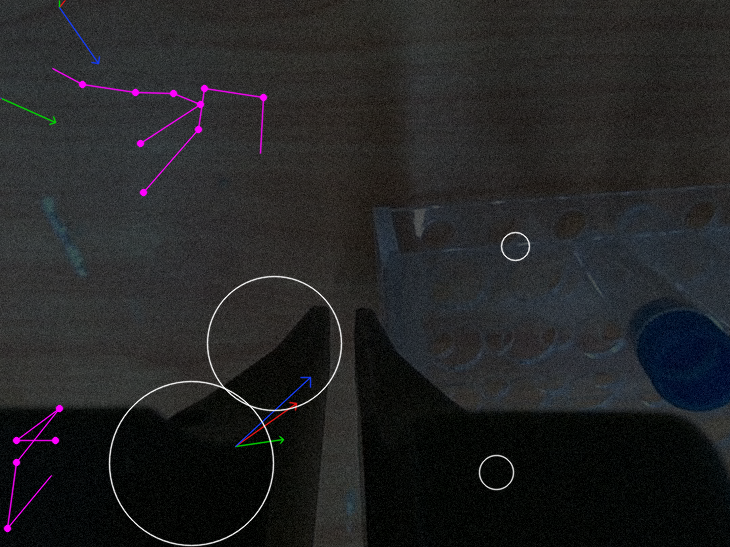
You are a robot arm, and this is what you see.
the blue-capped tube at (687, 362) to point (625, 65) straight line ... 8.1 cm.
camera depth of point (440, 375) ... 18.0 cm.
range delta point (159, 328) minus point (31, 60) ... 4.0 cm.
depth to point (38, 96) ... 13.4 cm.
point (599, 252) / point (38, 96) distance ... 16.2 cm.
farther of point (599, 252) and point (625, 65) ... Point (599, 252).
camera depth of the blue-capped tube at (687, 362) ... 14.1 cm.
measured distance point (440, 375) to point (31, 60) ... 15.0 cm.
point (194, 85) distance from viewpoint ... 13.4 cm.
